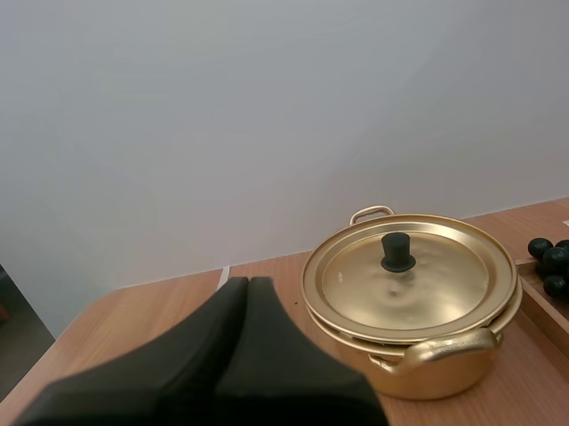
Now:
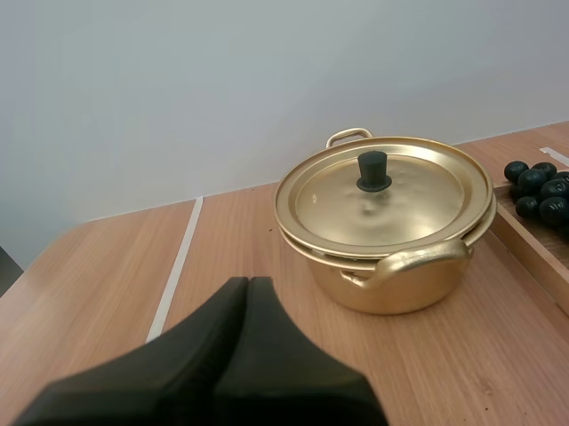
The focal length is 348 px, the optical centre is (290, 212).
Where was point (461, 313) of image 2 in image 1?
[497, 401]
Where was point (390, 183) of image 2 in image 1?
[414, 263]
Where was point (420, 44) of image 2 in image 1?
[435, 126]
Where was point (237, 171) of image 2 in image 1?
[263, 242]
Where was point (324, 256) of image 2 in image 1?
[352, 339]
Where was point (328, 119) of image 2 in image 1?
[350, 193]
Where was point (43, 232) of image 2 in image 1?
[75, 298]
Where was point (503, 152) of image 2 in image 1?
[526, 224]
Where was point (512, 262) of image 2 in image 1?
[546, 344]
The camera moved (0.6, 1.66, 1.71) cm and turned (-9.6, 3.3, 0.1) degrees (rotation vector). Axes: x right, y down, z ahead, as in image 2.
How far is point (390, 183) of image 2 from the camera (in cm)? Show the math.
Same point in image 1: (414, 263)
Lens distortion: small
Without the rotation = (414, 263) rotated by (9.6, -3.3, -0.1) degrees = (391, 204)
Shift in y = 204 - 183 = 21 px
Pixels from centre = 204 - 212 = -8 px
Depth = (focal length * move down - pixels from centre * move ahead) / shift = (348 * 1.66 - (-8) * 1.71) / 21 = (577.68 - (-13.68)) / 21 = 591.36 / 21 = 28.2 cm
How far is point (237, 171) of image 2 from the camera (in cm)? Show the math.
Same point in image 1: (263, 242)
Lens distortion: small
Without the rotation = (263, 242) rotated by (9.6, -3.3, -0.1) degrees = (243, 184)
Shift in y = 184 - 171 = 13 px
Pixels from centre = 184 - 212 = -28 px
Depth = (focal length * move down - pixels from centre * move ahead) / shift = (348 * 1.66 - (-28) * 1.71) / 13 = (577.68 - (-47.88)) / 13 = 625.56 / 13 = 48.1 cm
